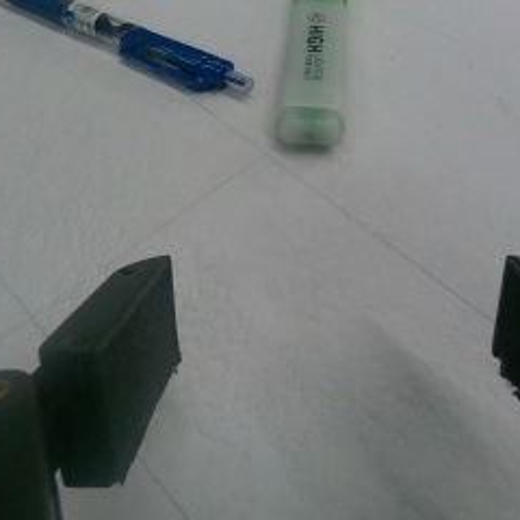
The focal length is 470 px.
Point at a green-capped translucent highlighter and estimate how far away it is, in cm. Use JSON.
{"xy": [313, 107], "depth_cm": 16.2}
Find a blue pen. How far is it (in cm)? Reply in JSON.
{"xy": [191, 68], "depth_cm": 18.5}
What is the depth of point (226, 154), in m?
0.170
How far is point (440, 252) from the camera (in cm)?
14.9
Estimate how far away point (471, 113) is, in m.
0.183
